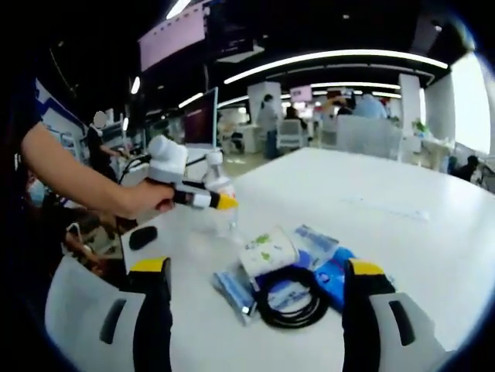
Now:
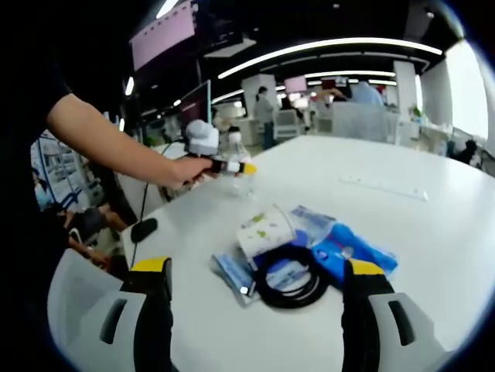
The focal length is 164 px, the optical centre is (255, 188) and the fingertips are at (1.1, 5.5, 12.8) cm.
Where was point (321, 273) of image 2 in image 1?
[322, 296]
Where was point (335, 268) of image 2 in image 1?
[336, 291]
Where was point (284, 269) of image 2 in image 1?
[285, 290]
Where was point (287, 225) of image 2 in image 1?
[291, 247]
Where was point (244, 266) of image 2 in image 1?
[245, 286]
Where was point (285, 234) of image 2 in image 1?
[288, 256]
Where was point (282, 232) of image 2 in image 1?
[286, 254]
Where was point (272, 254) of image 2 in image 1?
[274, 275]
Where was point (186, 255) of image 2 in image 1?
[186, 269]
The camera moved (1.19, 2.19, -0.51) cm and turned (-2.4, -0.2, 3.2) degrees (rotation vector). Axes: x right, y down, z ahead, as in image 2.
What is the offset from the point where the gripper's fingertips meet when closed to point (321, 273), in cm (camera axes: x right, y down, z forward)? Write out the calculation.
Match in image 1: (322, 296)
Lens distortion: too large to triangulate
Depth ≈ 20.3 cm
Right of the camera ≈ 9.7 cm
Down from the camera ≈ 12.4 cm
Offset = (right, down, depth) − fingertips = (9.7, 12.4, 20.3) − (1.1, 5.5, 12.8) = (8.6, 6.9, 7.5) cm
Between the fingers? no
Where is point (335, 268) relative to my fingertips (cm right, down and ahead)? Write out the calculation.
Match in image 1: (336, 291)
Lens distortion: too large to triangulate
Depth ≈ 19.2 cm
Right of the camera ≈ 11.3 cm
Down from the camera ≈ 11.2 cm
Offset = (right, down, depth) − fingertips = (11.3, 11.2, 19.2) − (1.1, 5.5, 12.8) = (10.2, 5.7, 6.4) cm
Between the fingers? no
